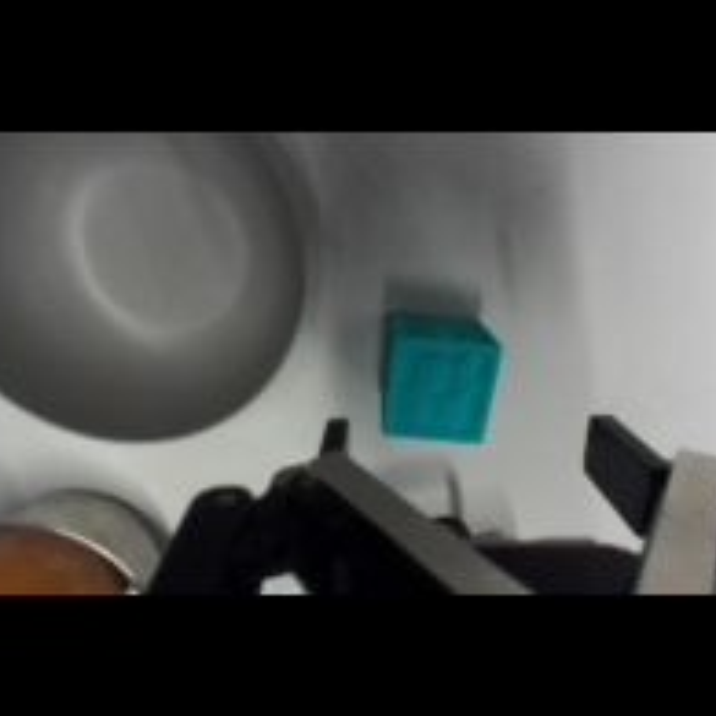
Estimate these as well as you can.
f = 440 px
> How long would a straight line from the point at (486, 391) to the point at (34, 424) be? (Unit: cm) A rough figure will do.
28
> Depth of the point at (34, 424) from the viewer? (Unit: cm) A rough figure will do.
29
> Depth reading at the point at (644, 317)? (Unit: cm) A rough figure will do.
26
